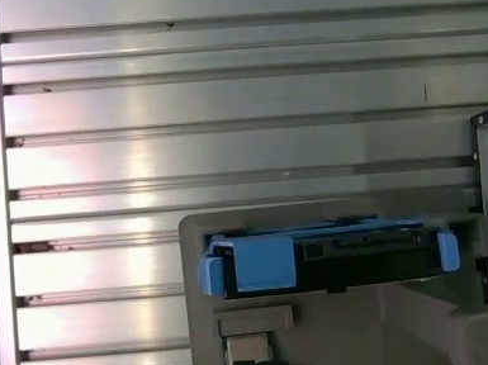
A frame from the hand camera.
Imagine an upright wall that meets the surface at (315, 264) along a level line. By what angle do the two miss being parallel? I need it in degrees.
87
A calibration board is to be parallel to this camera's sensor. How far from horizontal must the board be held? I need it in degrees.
5
